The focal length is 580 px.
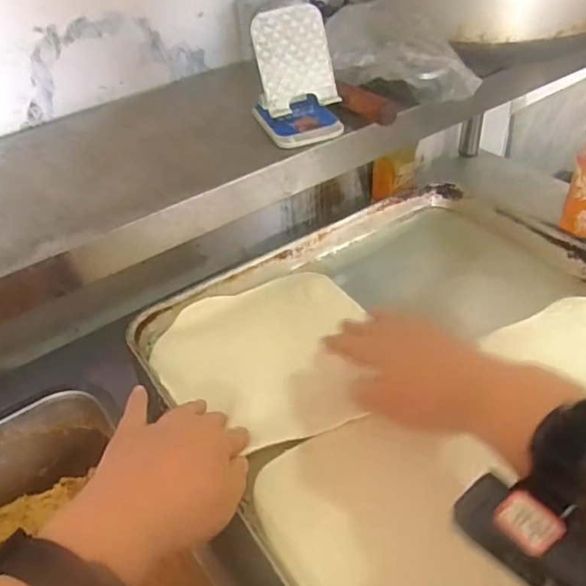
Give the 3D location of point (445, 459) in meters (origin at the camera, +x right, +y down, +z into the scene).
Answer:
(0.106, 0.115, 0.401)

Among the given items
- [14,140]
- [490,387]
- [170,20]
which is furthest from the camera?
[170,20]

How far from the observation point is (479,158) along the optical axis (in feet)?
3.75

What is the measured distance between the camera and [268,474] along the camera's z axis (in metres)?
0.41

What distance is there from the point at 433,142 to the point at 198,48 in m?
0.54

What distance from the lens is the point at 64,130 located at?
2.188ft

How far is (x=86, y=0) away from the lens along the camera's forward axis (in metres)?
0.66

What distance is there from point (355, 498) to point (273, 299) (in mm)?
211

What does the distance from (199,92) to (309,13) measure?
0.21 m

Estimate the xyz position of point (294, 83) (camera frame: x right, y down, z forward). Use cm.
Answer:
(0.1, -20.4, 56.4)

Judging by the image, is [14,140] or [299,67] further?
[14,140]

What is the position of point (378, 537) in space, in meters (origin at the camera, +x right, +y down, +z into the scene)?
(0.055, 0.158, 0.370)

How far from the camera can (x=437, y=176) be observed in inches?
44.32

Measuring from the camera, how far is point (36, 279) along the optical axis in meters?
0.46

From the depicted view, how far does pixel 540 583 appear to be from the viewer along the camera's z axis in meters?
0.26

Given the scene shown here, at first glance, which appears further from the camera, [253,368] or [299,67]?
[299,67]

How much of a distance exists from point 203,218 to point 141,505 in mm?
289

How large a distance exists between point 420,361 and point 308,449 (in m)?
0.12

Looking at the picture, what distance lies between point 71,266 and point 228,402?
173 millimetres

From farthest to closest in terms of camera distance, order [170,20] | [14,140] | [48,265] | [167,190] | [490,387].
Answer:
1. [170,20]
2. [14,140]
3. [167,190]
4. [48,265]
5. [490,387]

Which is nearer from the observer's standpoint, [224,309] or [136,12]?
[224,309]

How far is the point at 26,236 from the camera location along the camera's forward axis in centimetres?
48.3

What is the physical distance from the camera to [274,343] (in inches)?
19.91
